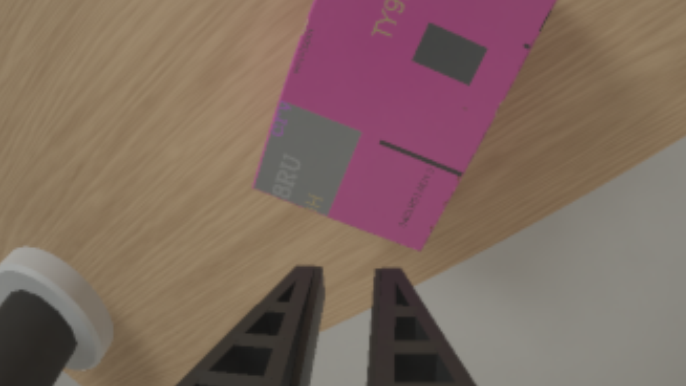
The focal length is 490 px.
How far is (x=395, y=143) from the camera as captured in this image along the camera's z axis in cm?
15.4

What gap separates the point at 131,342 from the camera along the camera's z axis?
0.952ft

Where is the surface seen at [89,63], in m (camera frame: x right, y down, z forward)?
(-0.115, -0.056, 0.197)

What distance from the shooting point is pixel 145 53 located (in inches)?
7.52

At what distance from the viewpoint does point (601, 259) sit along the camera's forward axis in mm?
209

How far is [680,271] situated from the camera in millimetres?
206

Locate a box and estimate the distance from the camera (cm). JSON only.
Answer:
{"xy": [397, 76], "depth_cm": 14.3}

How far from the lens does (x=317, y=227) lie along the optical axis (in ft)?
0.73

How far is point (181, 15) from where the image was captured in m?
0.18

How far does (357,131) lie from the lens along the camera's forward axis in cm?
15.4

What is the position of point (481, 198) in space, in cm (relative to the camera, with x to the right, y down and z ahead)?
(5.8, 0.2, 20.2)
